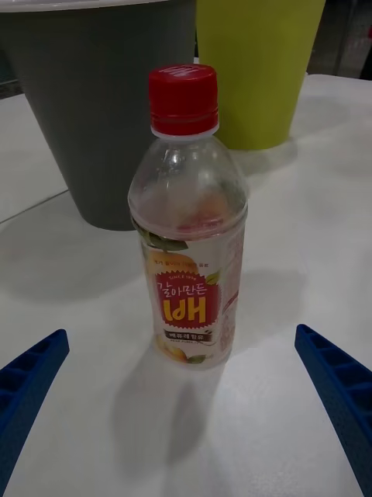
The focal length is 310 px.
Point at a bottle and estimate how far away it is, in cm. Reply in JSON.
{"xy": [189, 207], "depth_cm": 14.9}
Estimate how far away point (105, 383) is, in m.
0.247
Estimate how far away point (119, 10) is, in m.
0.223
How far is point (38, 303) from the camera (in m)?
0.310
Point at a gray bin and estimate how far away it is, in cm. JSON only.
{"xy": [88, 87], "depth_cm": 25.9}
